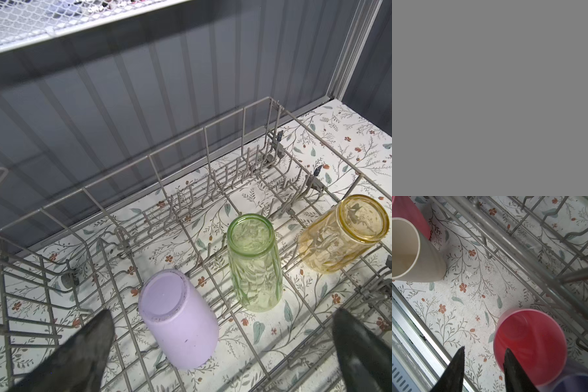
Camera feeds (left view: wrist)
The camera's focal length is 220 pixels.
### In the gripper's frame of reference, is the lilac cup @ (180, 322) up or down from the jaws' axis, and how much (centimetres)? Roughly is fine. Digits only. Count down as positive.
13

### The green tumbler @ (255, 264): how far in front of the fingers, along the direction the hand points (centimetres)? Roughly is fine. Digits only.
14

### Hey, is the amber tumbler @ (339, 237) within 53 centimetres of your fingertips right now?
yes

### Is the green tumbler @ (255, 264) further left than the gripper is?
no

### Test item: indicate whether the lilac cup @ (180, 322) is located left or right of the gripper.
left

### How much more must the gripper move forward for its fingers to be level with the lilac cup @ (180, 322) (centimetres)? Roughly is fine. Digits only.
9

